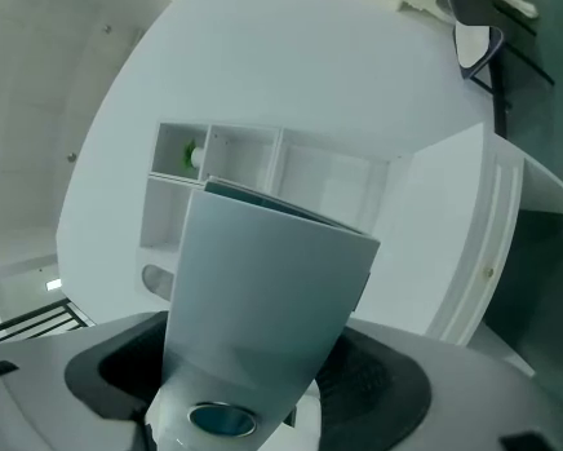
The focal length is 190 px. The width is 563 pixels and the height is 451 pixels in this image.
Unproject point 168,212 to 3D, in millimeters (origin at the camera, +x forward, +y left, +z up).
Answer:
(1027, 666, 75)

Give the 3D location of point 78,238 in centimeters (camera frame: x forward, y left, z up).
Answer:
(127.0, 195.6, -14.9)

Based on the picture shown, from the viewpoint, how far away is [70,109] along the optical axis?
1.488 metres

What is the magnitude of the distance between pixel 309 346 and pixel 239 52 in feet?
4.367

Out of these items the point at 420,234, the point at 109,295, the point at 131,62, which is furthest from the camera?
the point at 109,295

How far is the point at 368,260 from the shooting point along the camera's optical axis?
0.207ft

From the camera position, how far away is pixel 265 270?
0.058 m

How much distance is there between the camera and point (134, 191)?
3.561 feet

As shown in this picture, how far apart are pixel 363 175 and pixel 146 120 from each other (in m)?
1.377

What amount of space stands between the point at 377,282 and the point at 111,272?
1.846 metres

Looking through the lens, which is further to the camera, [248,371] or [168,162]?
[168,162]

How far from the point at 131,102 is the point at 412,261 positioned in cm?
186.0

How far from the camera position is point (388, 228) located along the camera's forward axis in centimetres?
79.5

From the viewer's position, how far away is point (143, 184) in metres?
1.065

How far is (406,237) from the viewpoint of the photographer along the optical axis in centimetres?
63.1

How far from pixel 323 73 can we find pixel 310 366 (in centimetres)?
112.6

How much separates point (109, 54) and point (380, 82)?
10.207ft

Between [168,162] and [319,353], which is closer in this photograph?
[319,353]

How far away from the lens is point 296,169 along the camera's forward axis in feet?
3.181

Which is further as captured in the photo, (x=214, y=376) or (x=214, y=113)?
(x=214, y=113)

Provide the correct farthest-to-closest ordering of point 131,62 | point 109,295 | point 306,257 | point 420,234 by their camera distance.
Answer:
point 109,295 → point 131,62 → point 420,234 → point 306,257

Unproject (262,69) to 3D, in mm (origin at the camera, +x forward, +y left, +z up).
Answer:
(870, 65, 832)

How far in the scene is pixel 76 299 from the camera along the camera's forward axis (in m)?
1.410
